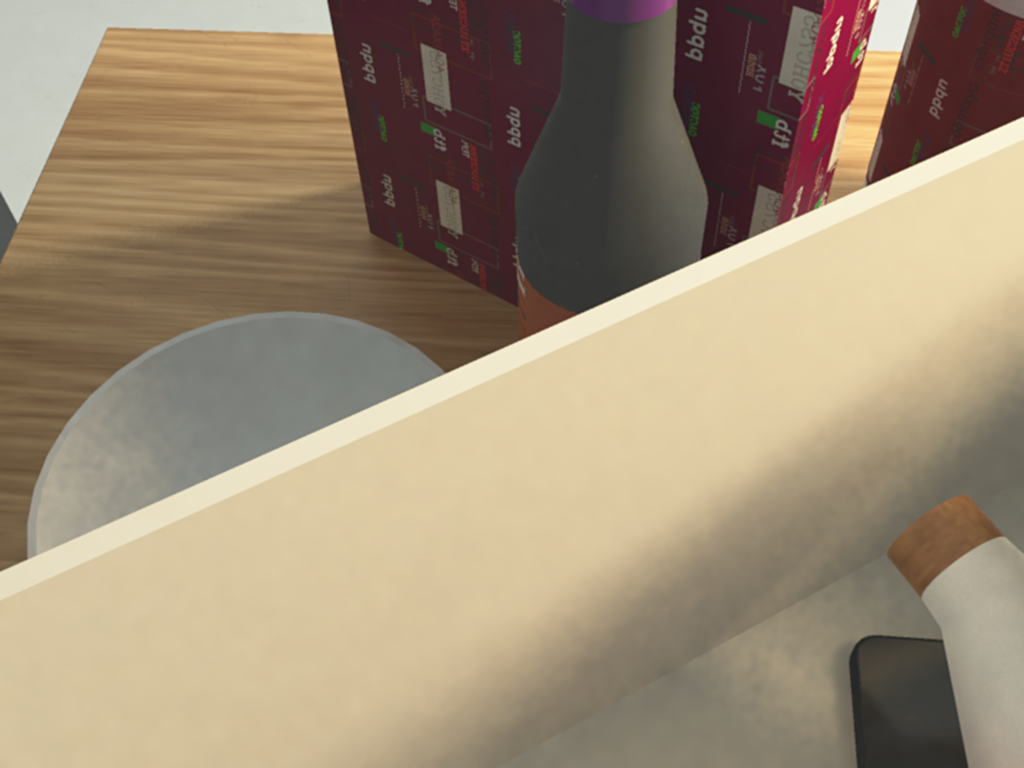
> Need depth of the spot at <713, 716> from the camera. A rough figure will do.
40cm
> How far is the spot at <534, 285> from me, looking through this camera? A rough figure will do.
37cm
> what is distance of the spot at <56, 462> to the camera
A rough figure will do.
42cm
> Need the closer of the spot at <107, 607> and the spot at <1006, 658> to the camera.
the spot at <107, 607>
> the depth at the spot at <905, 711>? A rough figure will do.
39cm
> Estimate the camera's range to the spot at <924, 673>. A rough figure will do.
40cm
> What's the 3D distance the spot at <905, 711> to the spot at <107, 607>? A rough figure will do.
28cm
